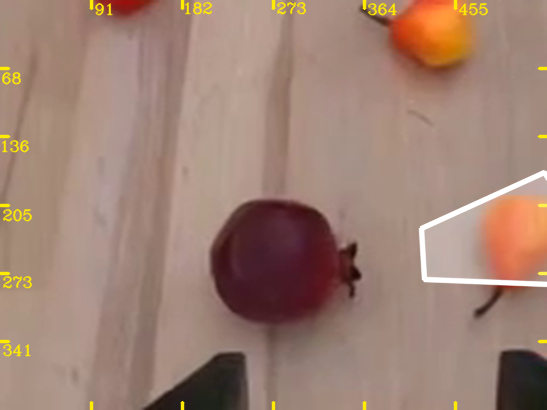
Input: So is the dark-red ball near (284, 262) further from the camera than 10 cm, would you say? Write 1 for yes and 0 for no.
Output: 1
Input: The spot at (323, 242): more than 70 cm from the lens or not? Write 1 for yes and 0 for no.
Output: 0
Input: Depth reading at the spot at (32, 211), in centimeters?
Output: 33.4 cm
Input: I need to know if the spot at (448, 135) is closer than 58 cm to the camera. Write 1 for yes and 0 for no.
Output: 1
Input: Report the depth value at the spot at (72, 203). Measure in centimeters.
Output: 33.3 cm
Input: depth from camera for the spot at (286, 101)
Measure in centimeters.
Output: 34.2 cm
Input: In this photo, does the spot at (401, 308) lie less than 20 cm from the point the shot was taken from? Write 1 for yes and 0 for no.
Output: 0
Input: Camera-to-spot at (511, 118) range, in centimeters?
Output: 33.0 cm
